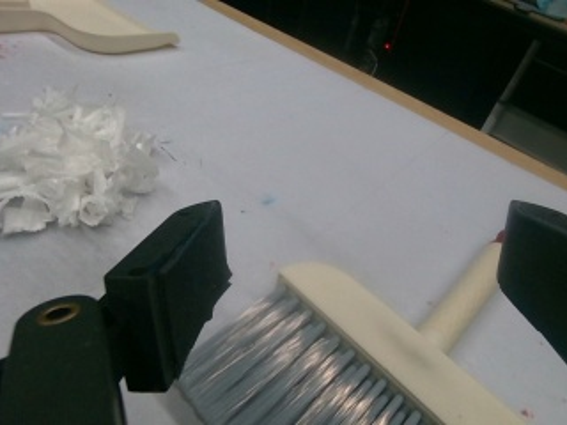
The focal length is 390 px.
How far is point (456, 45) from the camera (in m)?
1.688
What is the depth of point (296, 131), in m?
0.363
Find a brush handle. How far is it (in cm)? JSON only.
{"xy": [450, 316], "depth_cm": 23.6}
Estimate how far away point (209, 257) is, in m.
0.088
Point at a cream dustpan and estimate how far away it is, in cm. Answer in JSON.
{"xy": [107, 39], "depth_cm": 37.1}
